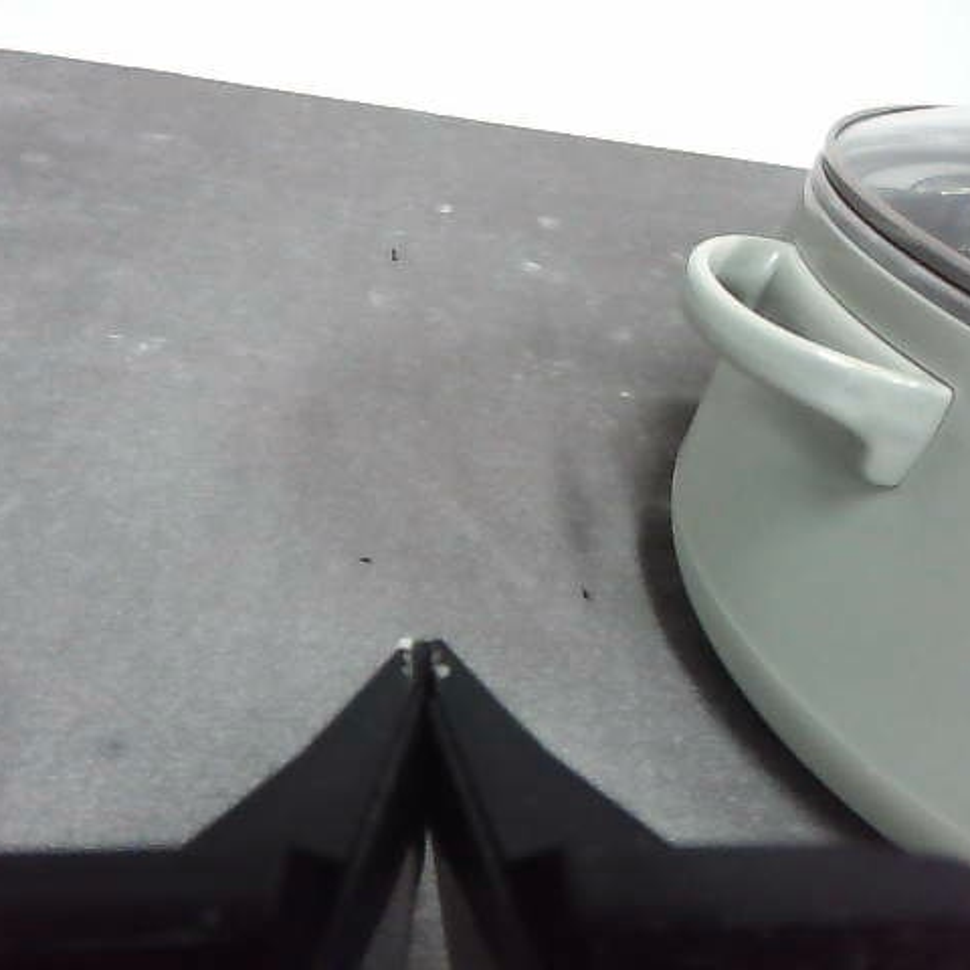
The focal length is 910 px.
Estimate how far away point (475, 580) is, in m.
0.29
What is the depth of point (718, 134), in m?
0.73
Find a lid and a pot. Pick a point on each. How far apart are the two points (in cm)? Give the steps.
Lid: at (966, 223), depth ≈ 29.4 cm
Pot: at (863, 475), depth ≈ 19.2 cm
Difference across the image ≈ 11.6 cm
Depth difference = 29.4 − 19.2 = 10.2 cm
Straight-line distance = √(difference across the image² + depth difference²) = √(11.6² + 10.2²) = 15.4 cm
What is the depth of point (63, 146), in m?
0.54
